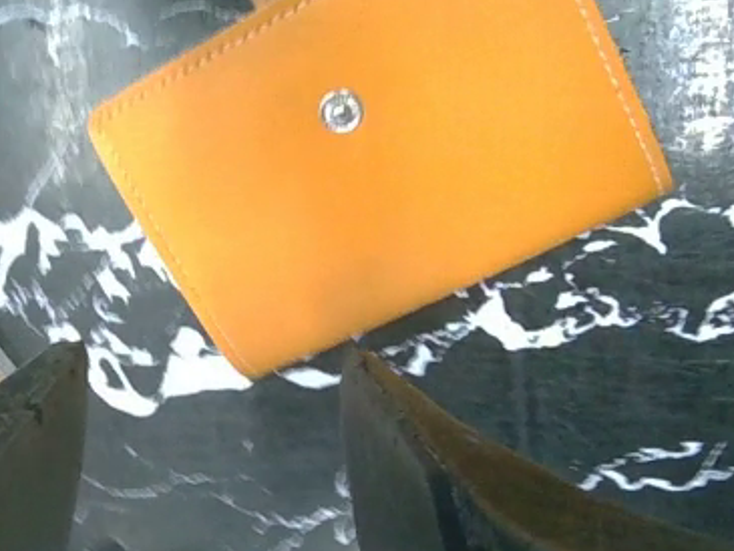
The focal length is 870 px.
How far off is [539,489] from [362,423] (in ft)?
0.141

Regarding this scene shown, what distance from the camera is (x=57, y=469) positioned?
11.8 cm

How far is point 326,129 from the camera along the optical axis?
0.602 feet

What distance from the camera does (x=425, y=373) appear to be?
0.719 feet

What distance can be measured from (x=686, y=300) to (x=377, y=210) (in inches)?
2.90

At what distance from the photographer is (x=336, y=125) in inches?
7.20

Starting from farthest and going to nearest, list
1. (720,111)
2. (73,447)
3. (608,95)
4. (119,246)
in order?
(119,246)
(720,111)
(608,95)
(73,447)

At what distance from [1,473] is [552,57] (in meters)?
0.132

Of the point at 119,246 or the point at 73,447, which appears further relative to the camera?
the point at 119,246

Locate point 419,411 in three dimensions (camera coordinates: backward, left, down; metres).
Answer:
(-0.112, -0.006, 0.017)

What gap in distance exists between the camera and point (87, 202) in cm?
22.1

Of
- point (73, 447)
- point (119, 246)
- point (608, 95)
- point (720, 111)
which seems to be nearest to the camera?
point (73, 447)

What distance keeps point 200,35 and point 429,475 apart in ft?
0.491

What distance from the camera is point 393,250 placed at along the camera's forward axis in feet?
0.638

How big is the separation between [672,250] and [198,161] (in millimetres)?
107

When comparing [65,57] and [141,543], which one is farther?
[141,543]

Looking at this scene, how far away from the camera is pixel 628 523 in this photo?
0.264ft

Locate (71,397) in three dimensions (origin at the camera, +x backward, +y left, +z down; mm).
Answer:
(-130, 46, 19)

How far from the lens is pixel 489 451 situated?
10.2 centimetres

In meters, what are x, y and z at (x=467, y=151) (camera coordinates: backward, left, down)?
(-0.185, -0.020, -0.025)

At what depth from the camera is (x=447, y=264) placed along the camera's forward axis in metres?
0.197

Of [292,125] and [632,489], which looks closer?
[292,125]

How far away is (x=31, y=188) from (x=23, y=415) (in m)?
0.136
